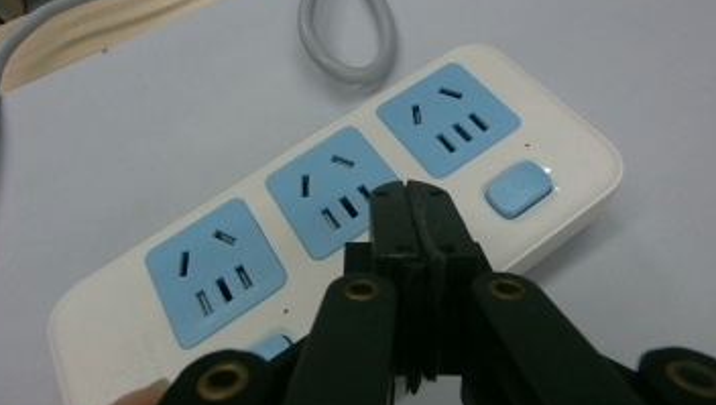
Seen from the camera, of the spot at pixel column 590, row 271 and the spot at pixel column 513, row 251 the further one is the spot at pixel column 590, row 271.
